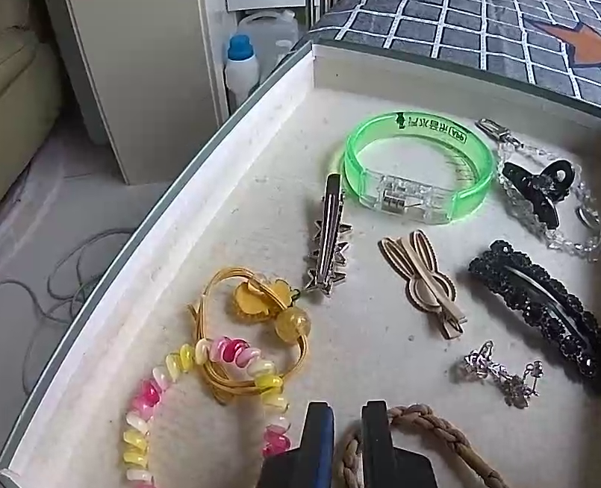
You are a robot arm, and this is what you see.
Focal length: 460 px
Question: Who's closer to the camera, point (41, 87) or the black beaded clip @ (547, 314)?
Answer: The black beaded clip @ (547, 314)

Question: Check whether the distance from the camera to the shallow white tray @ (166, 236) exceeds 20 inches. Yes or no?
Answer: No

Question: Estimate how far from the lens point (290, 374) is.
Answer: 6.4 inches

Question: Which of point (478, 54) and the silver clip @ (331, 243) is at the greater distance from the camera?
Answer: Point (478, 54)

Question: So is point (226, 453) further from the camera than 10 inches, would you say? Yes or no?
Answer: No

